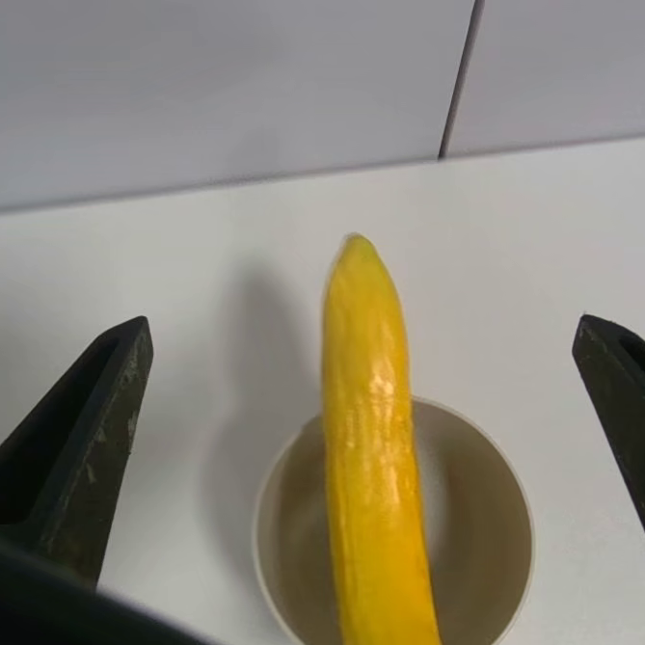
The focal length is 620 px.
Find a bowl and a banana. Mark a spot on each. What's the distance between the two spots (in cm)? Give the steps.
Bowl: at (489, 521), depth ≈ 27.7 cm
Banana: at (373, 462), depth ≈ 22.2 cm
Offset across the image ≈ 6.9 cm
Depth offset = 27.7 - 22.2 = 5.5 cm
Distance = sqrt(offset across the image^2 + depth offset^2) = sqrt(6.9^2 + 5.5^2) = 8.8 cm
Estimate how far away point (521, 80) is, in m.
0.321
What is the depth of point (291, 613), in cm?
25.5
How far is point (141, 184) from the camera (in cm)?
37.2
